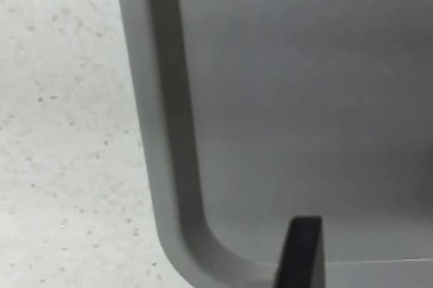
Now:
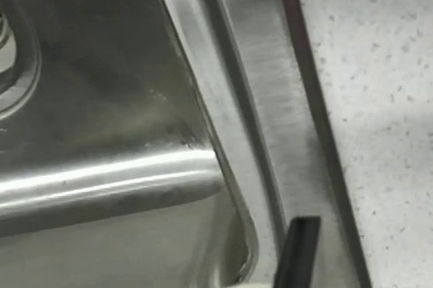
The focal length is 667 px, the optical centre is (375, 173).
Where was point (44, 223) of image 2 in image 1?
out of view
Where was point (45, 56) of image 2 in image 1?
out of view
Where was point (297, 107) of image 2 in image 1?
out of view
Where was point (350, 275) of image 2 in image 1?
out of view
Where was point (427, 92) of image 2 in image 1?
out of view
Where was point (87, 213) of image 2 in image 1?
out of view
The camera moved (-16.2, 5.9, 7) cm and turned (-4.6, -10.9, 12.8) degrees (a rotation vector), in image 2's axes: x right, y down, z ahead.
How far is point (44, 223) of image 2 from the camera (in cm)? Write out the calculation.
In image 1: out of view, so can't triangulate
Depth ≈ 41.2 cm
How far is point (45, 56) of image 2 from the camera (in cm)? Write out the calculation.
In image 1: out of view, so can't triangulate
Depth ≈ 38.3 cm
